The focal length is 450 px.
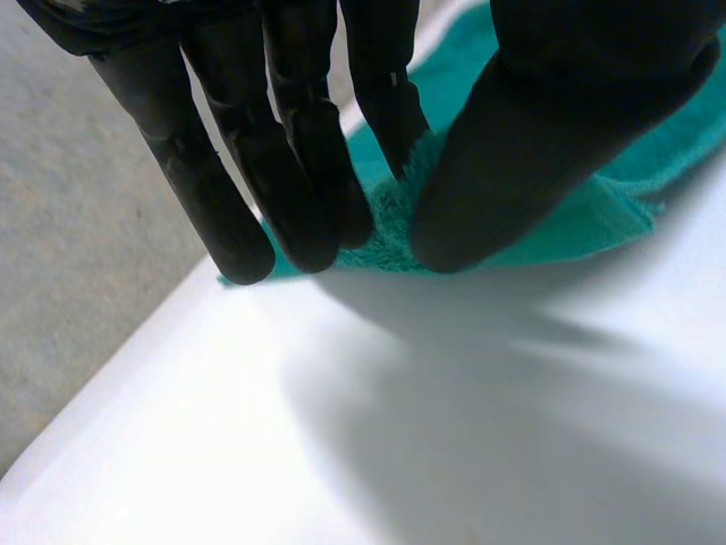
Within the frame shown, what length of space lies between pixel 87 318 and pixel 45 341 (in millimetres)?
52

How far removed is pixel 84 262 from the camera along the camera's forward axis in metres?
0.55

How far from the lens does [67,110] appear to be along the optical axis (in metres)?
0.53

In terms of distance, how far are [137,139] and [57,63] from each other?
0.369 feet

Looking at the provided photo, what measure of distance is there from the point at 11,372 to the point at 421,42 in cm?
72.0

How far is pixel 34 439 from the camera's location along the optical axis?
539 mm

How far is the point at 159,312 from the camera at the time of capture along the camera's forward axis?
1.889 feet

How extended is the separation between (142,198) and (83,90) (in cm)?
13.9

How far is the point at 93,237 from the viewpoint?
0.55m

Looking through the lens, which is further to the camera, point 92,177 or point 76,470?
point 92,177

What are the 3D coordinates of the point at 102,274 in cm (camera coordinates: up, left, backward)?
(0.3, 33.3, -56.4)

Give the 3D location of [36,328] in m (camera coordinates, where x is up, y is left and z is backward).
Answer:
(-0.064, 0.397, -0.536)

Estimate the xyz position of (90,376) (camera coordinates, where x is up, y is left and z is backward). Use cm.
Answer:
(-12.8, 35.1, -56.7)

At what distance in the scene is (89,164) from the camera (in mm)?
542

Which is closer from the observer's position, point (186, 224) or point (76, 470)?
point (76, 470)

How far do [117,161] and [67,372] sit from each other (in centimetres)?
27.4

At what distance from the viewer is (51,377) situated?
548 mm

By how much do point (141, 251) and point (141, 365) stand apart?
178mm

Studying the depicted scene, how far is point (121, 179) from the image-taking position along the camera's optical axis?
0.56 meters

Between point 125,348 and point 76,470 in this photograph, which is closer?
point 76,470

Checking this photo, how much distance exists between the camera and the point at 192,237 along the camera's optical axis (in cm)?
61.3
